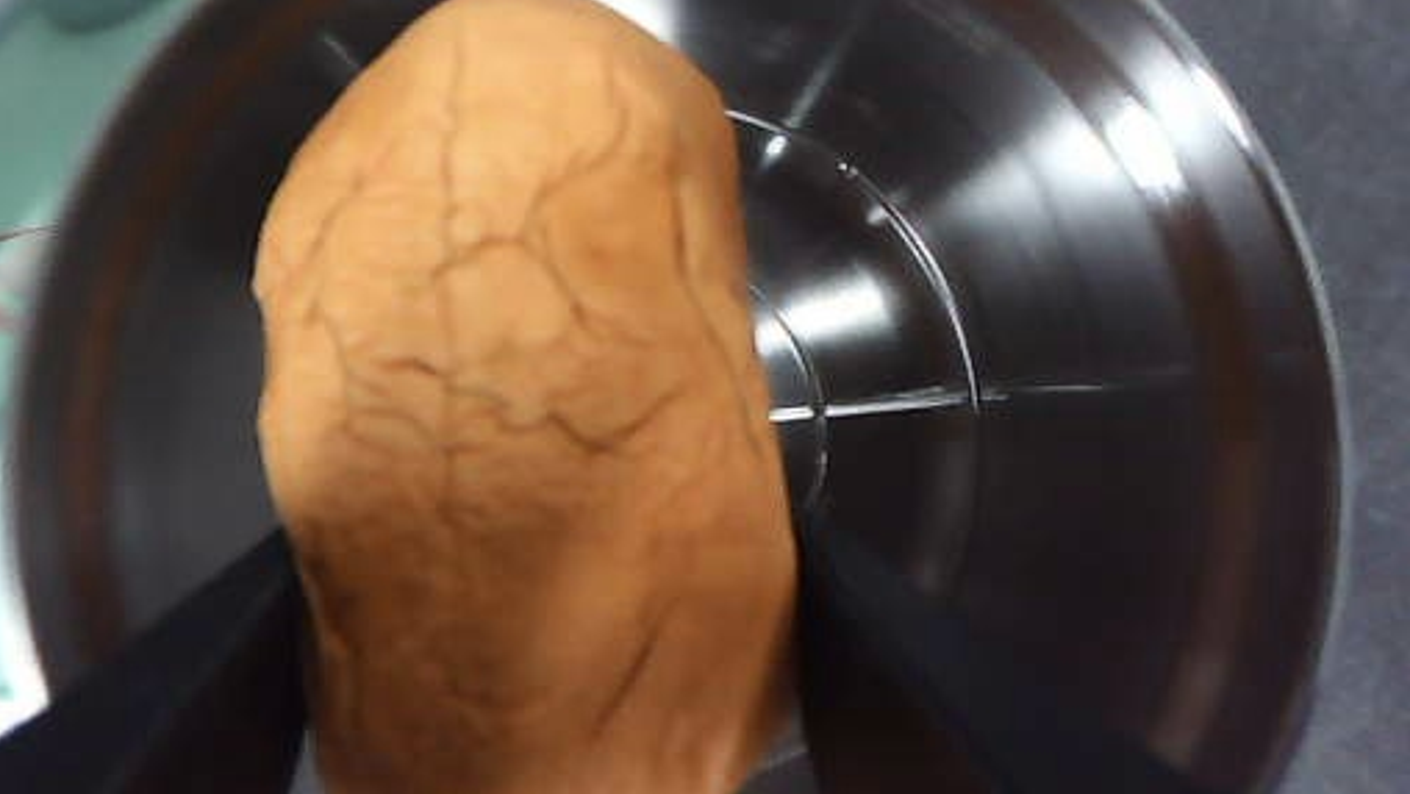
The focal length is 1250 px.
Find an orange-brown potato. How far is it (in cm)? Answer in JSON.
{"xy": [528, 428], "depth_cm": 10.8}
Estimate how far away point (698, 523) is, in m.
0.108
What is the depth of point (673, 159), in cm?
11.8
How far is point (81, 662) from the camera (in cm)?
14.4
